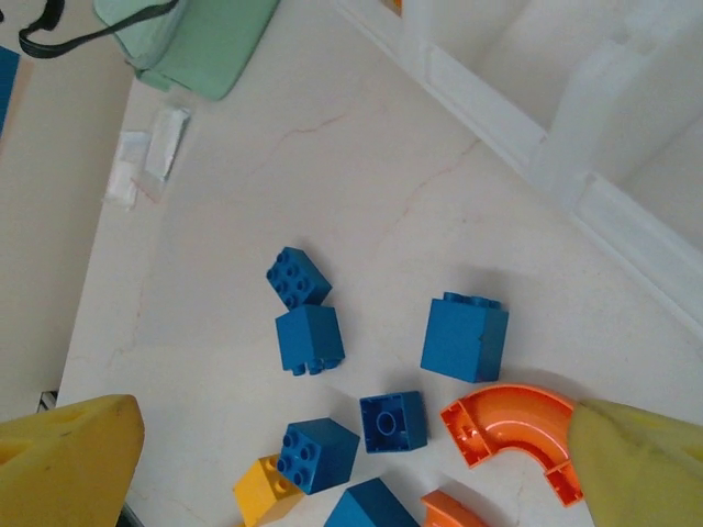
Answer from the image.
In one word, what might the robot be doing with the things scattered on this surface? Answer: Sorting
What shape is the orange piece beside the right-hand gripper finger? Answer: It is a curved, arch-like piece, similar to a bent channel.
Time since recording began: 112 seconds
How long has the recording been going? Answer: 112 seconds
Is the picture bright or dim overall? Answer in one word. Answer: Bright
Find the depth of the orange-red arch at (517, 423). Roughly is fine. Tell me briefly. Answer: That's 21 cm.
